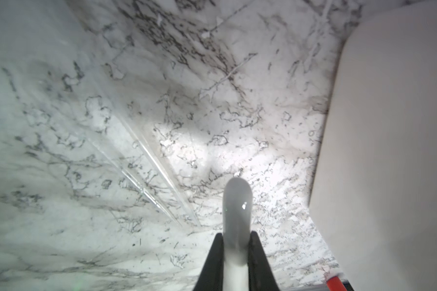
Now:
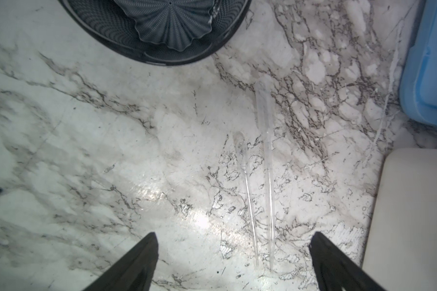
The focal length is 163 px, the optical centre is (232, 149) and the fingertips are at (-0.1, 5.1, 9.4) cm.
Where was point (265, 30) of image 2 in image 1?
out of view
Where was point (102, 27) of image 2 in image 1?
out of view
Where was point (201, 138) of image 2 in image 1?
out of view
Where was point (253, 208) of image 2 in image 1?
[139, 175]
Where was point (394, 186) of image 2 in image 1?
[349, 93]
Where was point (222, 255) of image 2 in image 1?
[129, 230]
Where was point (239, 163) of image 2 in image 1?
[70, 118]
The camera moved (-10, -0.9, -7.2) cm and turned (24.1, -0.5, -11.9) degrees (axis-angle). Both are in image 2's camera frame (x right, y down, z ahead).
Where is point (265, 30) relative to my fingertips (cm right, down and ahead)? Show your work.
Match in image 1: out of view, so can't triangulate
Depth ≈ 15.8 cm
Right of the camera ≈ 3.1 cm
Down from the camera ≈ -10.8 cm
Offset = (right, down, depth) - fingertips = (3.1, -10.8, 15.8) - (-0.1, 5.1, 9.4) = (3.2, -15.9, 6.4) cm
Would closing now pinch that exact spot? no
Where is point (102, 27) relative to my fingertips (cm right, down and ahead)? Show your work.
Match in image 1: out of view, so can't triangulate
Depth ≈ 9.6 cm
Right of the camera ≈ -7.7 cm
Down from the camera ≈ -6.7 cm
Offset = (right, down, depth) - fingertips = (-7.7, -6.7, 9.6) - (-0.1, 5.1, 9.4) = (-7.6, -11.8, 0.2) cm
Would closing now pinch that exact spot? no
